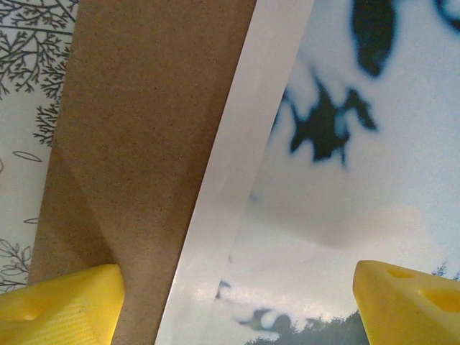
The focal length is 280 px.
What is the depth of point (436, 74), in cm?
9.4
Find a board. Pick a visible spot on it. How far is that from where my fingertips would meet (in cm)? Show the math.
Where the fingertips would meet: at (237, 275), depth: about 9.4 cm
Board: at (144, 123), depth: about 8.5 cm
Ahead = object depth - fingertip depth = 8.5 - 9.4 = -0.9 cm
Right of the fingertips: about -2.9 cm
Down from the fingertips: about -4.9 cm
Distance = sqrt(ahead^2 + right^2 + down^2) = sqrt((-0.9)^2 + (-2.9)^2 + (-4.9)^2) = 5.8 cm
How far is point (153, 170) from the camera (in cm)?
8.9
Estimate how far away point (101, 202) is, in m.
0.089
